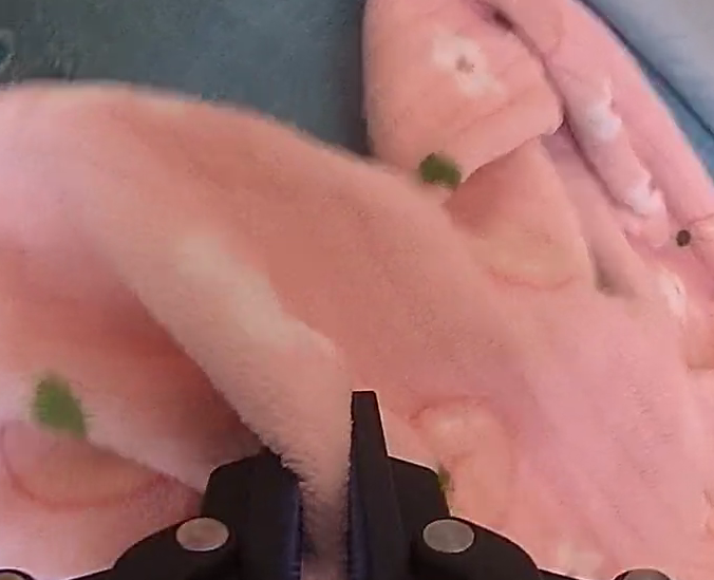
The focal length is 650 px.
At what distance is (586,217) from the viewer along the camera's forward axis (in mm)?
297

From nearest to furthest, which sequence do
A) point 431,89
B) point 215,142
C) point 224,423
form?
point 224,423 → point 215,142 → point 431,89

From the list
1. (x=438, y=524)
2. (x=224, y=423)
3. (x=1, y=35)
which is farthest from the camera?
(x=1, y=35)

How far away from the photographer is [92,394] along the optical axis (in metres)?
0.11

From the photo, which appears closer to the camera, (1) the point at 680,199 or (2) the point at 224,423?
(2) the point at 224,423

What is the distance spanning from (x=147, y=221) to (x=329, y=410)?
1.77 inches

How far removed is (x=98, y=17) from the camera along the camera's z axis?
204 mm

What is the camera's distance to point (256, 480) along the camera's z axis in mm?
96

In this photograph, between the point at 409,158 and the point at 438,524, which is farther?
the point at 409,158

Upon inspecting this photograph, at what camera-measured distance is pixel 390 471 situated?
9.6cm

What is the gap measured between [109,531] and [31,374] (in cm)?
3.3

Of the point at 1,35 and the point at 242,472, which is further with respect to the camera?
the point at 1,35

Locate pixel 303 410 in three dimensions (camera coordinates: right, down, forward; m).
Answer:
(-0.009, 0.020, 0.104)

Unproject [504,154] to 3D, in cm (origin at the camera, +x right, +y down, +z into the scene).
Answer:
(5.3, -4.8, 22.5)

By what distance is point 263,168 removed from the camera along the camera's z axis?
13.9 centimetres

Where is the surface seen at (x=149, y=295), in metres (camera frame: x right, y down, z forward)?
(-0.035, 0.001, 0.106)

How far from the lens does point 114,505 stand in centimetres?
11.0

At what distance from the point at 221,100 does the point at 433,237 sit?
10.3cm

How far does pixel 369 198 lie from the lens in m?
0.15

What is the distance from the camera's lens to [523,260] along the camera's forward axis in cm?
20.4

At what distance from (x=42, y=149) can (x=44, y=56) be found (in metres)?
0.10

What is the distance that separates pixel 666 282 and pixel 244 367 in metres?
0.29
